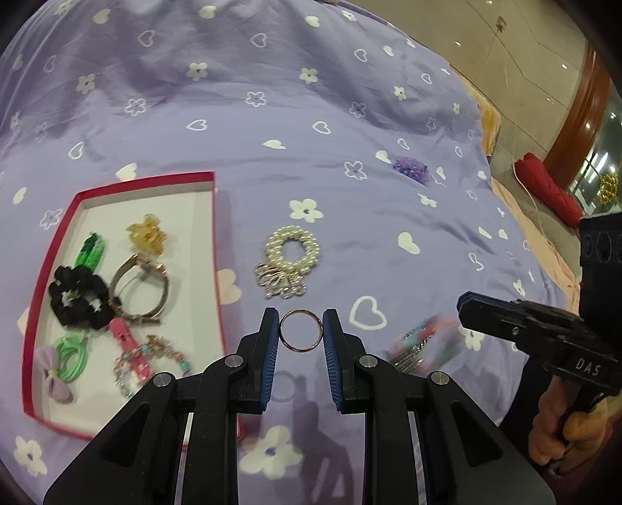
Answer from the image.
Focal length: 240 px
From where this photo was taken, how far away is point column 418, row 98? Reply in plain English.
Approximately 19.6 inches.
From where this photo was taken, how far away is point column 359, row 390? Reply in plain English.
Approximately 2.7 inches.
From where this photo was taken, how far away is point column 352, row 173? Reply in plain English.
Approximately 14.9 inches.
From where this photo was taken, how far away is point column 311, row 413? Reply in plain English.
Approximately 5.8 inches.
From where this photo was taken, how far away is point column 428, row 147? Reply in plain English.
Approximately 22.0 inches.
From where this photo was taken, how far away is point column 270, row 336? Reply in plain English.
Approximately 3.8 inches.
